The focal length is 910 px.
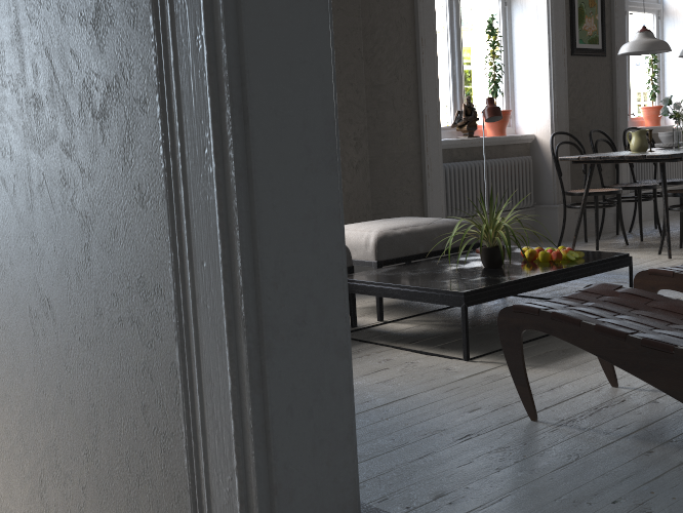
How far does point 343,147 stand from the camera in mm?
5670

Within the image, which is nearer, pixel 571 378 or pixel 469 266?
pixel 571 378

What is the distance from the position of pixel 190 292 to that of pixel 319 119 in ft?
1.14

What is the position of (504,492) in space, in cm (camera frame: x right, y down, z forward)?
(43, 62, 241)

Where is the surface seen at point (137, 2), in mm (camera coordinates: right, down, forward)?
(-344, -429, 1530)

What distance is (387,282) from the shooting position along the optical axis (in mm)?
4134

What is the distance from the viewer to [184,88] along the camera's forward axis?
142 centimetres

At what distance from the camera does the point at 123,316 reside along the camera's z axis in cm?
171

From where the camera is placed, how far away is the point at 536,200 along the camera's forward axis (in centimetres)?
763

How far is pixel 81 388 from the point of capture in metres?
1.89

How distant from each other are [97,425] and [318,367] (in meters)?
0.62

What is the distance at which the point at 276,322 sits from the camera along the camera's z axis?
1397mm

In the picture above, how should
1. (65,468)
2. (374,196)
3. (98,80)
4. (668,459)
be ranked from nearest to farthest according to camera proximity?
(98,80) → (65,468) → (668,459) → (374,196)

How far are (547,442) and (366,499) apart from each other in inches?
26.0

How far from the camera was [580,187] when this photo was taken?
25.5 ft

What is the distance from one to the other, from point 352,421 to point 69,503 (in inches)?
32.7

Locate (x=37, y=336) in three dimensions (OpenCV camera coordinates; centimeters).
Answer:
(-67, 18, 203)

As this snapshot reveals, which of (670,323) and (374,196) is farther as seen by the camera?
(374,196)

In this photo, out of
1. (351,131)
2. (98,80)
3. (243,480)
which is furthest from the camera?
(351,131)

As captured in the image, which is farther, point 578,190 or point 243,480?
point 578,190

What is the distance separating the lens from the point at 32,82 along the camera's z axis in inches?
74.1

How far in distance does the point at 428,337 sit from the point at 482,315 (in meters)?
0.54

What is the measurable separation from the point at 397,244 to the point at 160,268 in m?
3.24
